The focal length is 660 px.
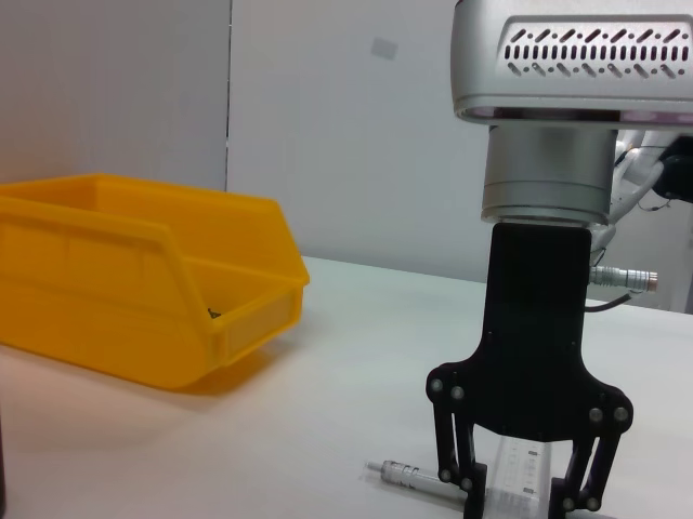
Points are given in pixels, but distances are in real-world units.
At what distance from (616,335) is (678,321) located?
0.102m

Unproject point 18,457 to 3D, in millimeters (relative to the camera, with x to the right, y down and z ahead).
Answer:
(-177, 108, 368)

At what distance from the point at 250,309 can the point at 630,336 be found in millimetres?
385

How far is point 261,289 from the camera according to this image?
0.534 meters

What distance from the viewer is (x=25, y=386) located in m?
0.449

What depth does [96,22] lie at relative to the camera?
58.4 centimetres

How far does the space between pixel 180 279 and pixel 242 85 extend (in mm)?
482

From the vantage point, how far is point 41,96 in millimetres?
534

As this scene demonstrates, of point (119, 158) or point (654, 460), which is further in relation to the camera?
point (119, 158)

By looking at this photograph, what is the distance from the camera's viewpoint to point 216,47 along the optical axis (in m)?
0.794

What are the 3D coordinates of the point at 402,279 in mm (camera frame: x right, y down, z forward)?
(73, 20, 764)

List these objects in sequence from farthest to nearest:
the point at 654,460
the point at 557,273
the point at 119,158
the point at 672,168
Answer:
the point at 672,168 > the point at 119,158 > the point at 654,460 > the point at 557,273

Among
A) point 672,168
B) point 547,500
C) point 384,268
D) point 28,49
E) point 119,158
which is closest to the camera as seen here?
point 547,500

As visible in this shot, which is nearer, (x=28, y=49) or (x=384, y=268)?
(x=28, y=49)

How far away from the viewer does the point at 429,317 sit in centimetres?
64.3

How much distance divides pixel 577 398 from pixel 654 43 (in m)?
0.152

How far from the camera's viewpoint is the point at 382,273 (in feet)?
2.570

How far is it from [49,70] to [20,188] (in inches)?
4.10

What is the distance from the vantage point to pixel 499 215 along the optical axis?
0.291 metres

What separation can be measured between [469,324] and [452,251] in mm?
204

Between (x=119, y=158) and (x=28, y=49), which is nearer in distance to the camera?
(x=28, y=49)

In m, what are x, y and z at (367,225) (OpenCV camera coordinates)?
(0.036, -0.048, 0.838)

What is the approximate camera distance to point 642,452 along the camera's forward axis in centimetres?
42.6
